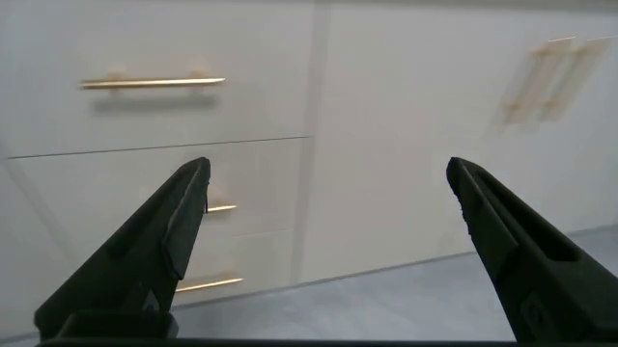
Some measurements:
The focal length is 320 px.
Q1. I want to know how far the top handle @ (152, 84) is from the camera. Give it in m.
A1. 0.409 m

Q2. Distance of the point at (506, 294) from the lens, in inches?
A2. 3.5 in

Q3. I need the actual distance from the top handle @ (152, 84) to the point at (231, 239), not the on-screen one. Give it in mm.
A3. 355 mm

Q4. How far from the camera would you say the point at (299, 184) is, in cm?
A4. 61.1 cm

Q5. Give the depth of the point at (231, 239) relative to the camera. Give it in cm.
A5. 65.4 cm

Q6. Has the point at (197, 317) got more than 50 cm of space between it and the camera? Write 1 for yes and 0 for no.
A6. 1

